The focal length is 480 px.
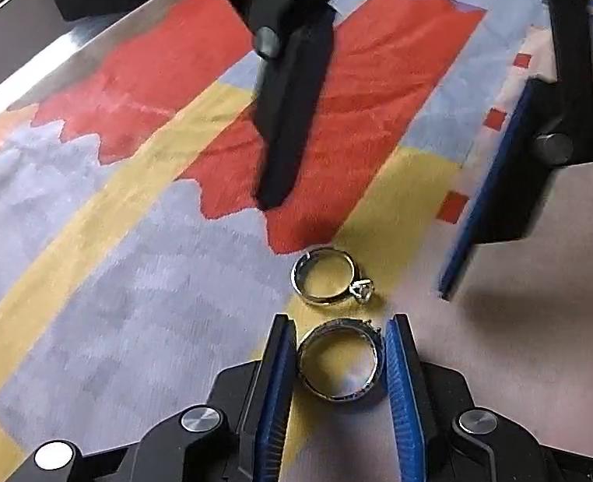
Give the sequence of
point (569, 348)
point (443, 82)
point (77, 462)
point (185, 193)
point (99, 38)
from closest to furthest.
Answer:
point (77, 462) → point (569, 348) → point (185, 193) → point (443, 82) → point (99, 38)

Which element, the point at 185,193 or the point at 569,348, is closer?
the point at 569,348

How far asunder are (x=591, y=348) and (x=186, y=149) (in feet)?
0.513

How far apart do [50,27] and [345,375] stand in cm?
90.7

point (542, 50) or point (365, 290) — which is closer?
point (365, 290)

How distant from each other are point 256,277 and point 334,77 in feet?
0.329

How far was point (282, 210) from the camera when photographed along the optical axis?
6.22 inches

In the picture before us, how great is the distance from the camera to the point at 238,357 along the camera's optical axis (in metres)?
0.130

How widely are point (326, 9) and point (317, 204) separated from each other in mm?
65

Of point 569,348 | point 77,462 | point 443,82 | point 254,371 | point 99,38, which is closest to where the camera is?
point 77,462

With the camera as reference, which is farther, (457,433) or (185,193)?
(185,193)

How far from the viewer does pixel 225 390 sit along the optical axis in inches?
3.80

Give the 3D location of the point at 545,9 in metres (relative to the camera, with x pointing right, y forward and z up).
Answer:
(0.143, 0.228, 0.134)

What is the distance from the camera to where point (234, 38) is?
8.71 inches

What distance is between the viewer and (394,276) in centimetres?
14.1

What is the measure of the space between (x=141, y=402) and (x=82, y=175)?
9.6cm

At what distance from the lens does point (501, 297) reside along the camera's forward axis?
13.4cm

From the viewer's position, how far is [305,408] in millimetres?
121

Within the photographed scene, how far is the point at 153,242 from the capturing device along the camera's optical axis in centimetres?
15.5

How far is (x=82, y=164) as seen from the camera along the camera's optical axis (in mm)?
179

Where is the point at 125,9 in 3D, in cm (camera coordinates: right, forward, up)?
(-29.3, 70.3, 38.1)

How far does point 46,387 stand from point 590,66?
167 mm

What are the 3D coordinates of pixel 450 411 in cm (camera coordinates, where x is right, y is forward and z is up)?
(2.9, 8.5, -3.3)
